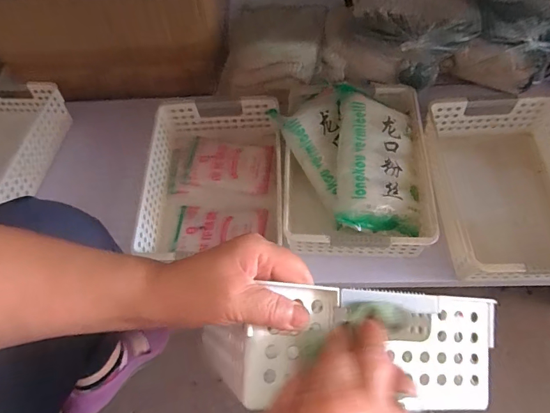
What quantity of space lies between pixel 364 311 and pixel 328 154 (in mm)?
381

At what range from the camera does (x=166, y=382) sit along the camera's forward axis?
710mm

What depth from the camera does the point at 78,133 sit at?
805 millimetres

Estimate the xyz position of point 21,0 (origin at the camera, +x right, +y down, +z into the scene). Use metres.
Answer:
(-0.412, -0.335, 0.656)

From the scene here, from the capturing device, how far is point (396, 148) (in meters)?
0.60

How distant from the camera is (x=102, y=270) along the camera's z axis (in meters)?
0.28

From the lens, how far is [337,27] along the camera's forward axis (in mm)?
702

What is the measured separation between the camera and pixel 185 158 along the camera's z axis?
71.8 cm

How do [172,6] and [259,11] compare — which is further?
[259,11]

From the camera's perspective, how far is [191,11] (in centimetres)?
67.1

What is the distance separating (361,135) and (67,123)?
0.57 m

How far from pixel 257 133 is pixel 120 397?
52.3cm

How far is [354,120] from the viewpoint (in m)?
0.60

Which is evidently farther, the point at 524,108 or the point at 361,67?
the point at 361,67

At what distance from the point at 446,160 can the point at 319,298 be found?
0.52m

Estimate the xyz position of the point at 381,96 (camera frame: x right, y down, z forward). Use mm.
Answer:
(182, -189, 692)

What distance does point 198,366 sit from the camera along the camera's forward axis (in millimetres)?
716

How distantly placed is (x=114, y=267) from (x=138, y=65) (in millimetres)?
579

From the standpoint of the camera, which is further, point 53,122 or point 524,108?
point 53,122

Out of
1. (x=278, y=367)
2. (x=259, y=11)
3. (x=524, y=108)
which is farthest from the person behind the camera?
(x=259, y=11)

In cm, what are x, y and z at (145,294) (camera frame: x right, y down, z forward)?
(-8.5, 5.8, 26.7)

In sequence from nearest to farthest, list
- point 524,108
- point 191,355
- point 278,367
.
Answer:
point 278,367 → point 524,108 → point 191,355

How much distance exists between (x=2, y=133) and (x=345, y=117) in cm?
68.2
